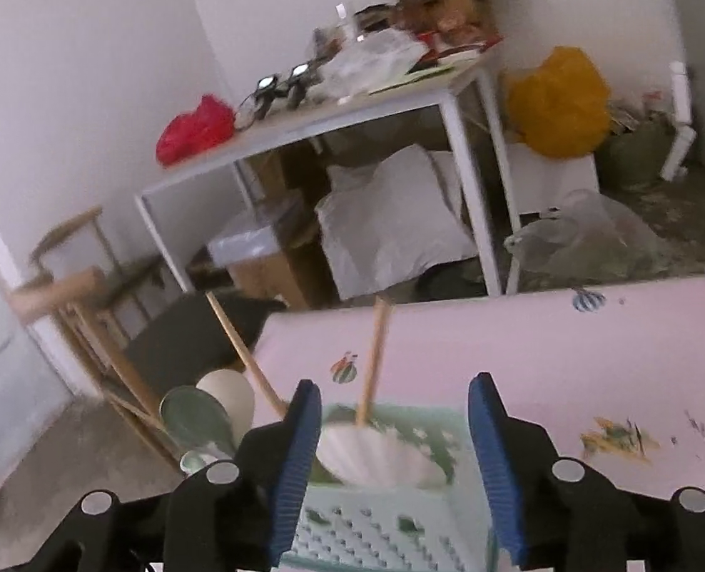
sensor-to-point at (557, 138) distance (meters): 1.42
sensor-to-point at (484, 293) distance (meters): 1.35
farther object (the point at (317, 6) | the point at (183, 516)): point at (317, 6)
